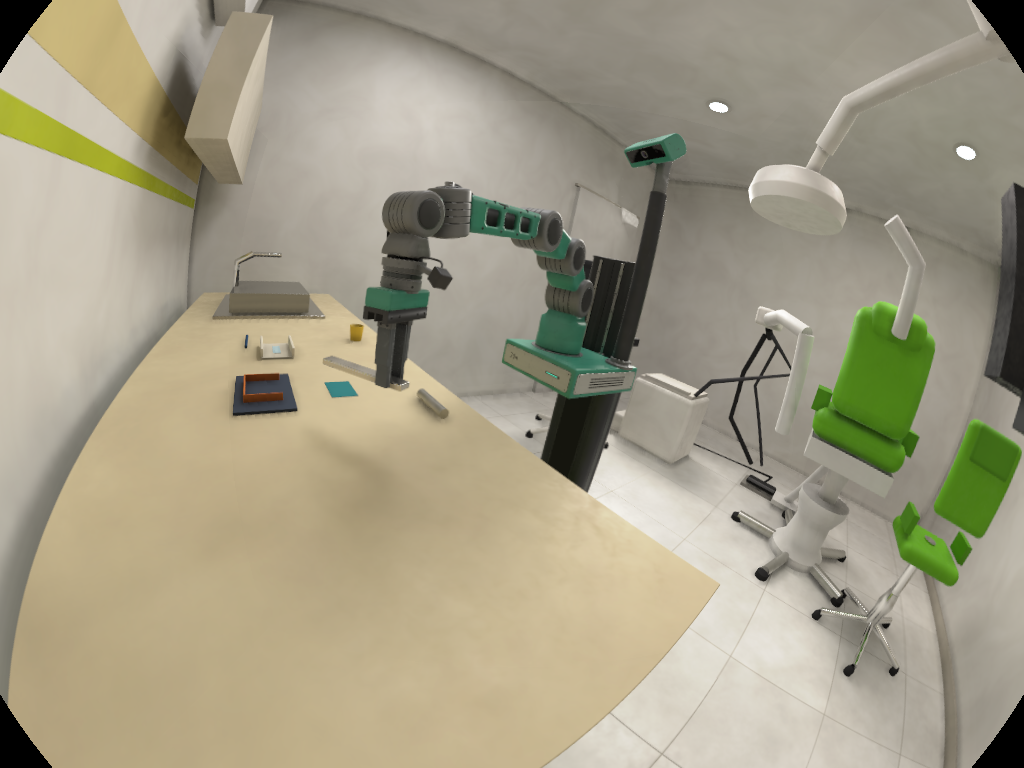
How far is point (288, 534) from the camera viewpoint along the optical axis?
14.05 inches

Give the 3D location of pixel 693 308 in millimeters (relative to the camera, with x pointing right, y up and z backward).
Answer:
(2262, 941, -4045)

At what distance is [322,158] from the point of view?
1819 mm

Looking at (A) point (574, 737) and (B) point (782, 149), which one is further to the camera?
(B) point (782, 149)

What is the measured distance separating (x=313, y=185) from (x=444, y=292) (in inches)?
52.62

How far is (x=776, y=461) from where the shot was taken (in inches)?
128.94

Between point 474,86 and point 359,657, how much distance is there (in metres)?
3.273

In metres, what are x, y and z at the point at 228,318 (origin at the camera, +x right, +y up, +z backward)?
(-1.169, 0.270, -1.151)

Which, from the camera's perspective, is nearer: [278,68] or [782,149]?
[278,68]

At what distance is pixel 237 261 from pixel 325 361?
1.323 metres

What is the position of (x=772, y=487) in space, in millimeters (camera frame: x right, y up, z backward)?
(2278, -905, -2495)

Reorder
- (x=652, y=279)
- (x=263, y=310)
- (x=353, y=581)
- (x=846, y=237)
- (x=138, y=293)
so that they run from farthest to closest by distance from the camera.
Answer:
(x=652, y=279)
(x=846, y=237)
(x=263, y=310)
(x=138, y=293)
(x=353, y=581)

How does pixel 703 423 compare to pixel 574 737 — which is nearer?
pixel 574 737

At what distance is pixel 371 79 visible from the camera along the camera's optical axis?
5.691 ft

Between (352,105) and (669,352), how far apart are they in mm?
4311

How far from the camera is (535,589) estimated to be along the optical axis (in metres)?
0.377

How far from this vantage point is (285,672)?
0.199m

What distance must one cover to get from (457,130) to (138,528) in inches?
116.64

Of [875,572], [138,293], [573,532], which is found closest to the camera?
[573,532]

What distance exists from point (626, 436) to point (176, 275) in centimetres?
351.5

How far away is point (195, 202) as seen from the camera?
140.0 centimetres

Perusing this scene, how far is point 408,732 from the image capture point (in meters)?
0.185

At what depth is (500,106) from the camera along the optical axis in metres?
2.397
